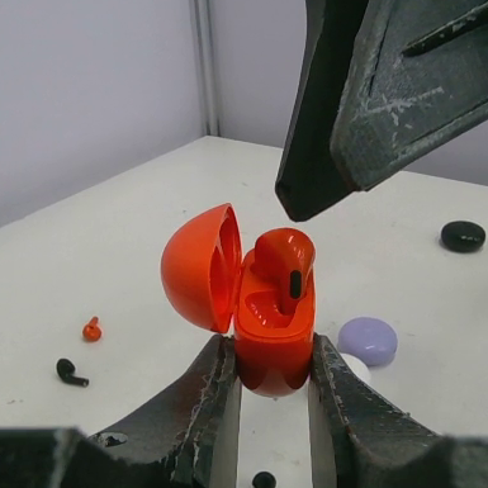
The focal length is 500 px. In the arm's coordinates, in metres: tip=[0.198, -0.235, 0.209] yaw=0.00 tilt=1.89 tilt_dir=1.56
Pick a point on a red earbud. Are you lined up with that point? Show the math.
Red earbud: at (284, 250)
Where the gripper would land if it went straight down: (275, 347)
Offset right in the picture ≈ 0.003 m
Offset up in the picture ≈ 0.001 m
Picture right, in the arm's axes = (cos(yaw), sin(yaw)) = (cos(0.00), sin(0.00)) = (1.000, 0.000)
Picture up, in the arm's axes = (-sin(yaw), cos(yaw)) = (0.000, 1.000)
Move = offset right × picture right + offset up × picture up = 0.003 × (1.000, 0.000) + 0.001 × (0.000, 1.000) = (0.003, 0.001) m
New position = tip + move = (0.198, -0.235) + (0.003, 0.001) = (0.201, -0.234) m
Distance to move = √(0.003² + 0.001²) = 0.003 m
Lined up (within 0.02 m)? 0.003 < 0.02, so yes
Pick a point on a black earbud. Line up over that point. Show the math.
Black earbud: at (265, 482)
Where the gripper would land if it went straight down: (275, 347)
Offset right in the picture ≈ -0.015 m
Offset up in the picture ≈ 0.086 m (measured parallel to the ground, though from here the point appears below the landing spot)
Picture right, in the arm's axes = (cos(yaw), sin(yaw)) = (cos(0.00), sin(0.00)) = (1.000, 0.000)
Picture up, in the arm's axes = (-sin(yaw), cos(yaw)) = (0.000, 1.000)
Move = offset right × picture right + offset up × picture up = -0.015 × (1.000, 0.000) + 0.086 × (0.000, 1.000) = (-0.015, 0.086) m
New position = tip + move = (0.198, -0.235) + (-0.015, 0.086) = (0.183, -0.149) m
Distance to move = √((-0.015)² + 0.086²) = 0.087 m
Already lined up (within 0.02 m)? 0.087 ≥ 0.02, so no
